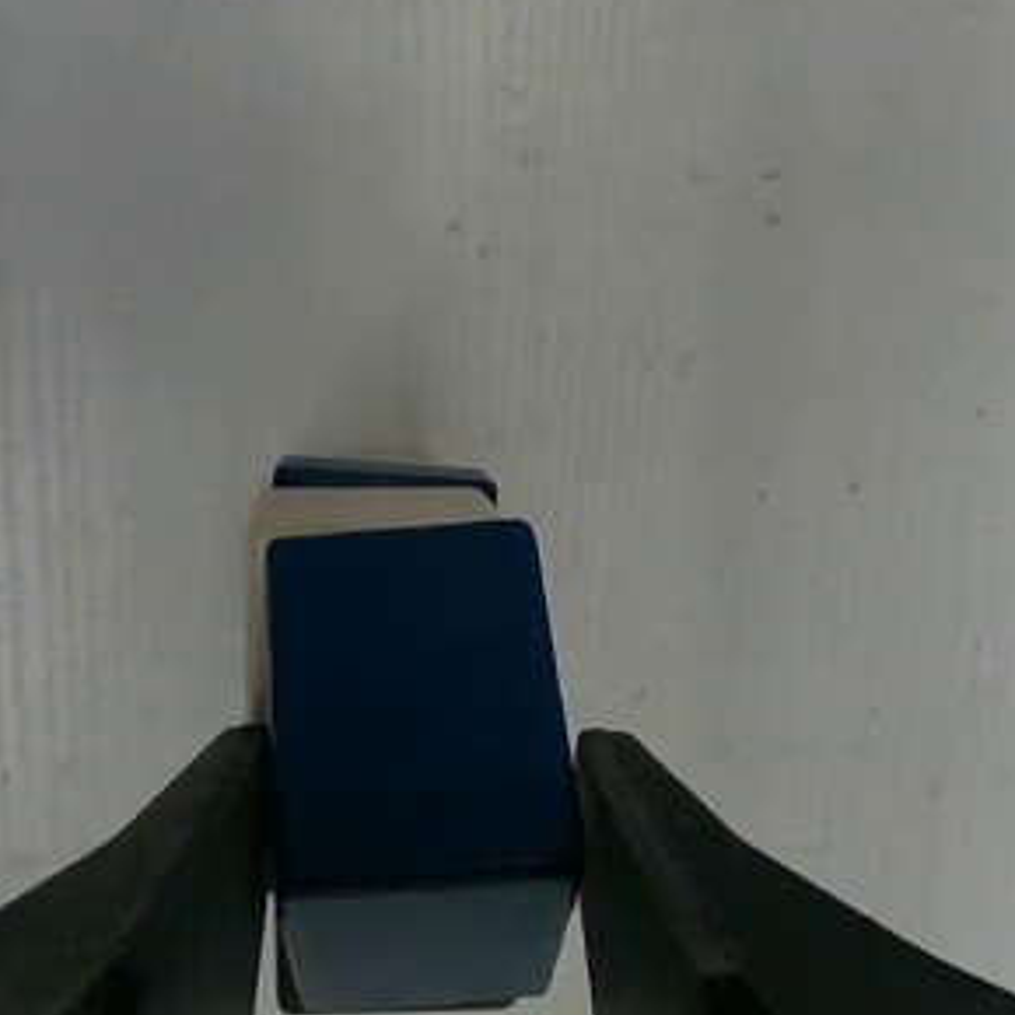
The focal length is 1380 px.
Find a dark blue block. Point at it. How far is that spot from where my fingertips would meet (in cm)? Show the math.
Where the fingertips would meet: pixel (431, 726), depth: about 14.9 cm
Dark blue block: pixel (411, 729), depth: about 13.6 cm
Forward = object depth - fingertip depth = 13.6 - 14.9 = -1.3 cm
Right of the fingertips: about -0.2 cm
Down from the fingertips: about -0.1 cm
Distance = sqrt(forward^2 + right^2 + down^2) = sqrt((-1.3)^2 + (-0.2)^2 + (-0.1)^2) = 1.3 cm
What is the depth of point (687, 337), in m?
0.255
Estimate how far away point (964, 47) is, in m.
0.252
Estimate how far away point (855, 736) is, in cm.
26.9
